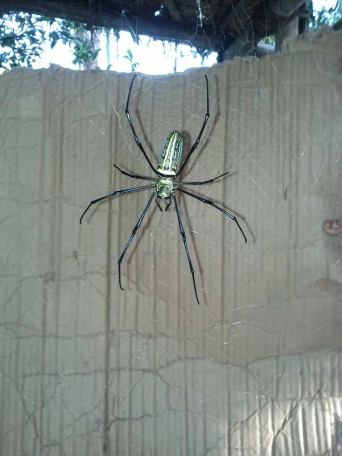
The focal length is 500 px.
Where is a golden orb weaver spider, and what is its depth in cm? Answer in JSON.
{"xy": [165, 182], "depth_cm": 32.0}
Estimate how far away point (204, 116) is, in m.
0.32
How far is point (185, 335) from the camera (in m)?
0.31
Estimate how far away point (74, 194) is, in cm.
31.9
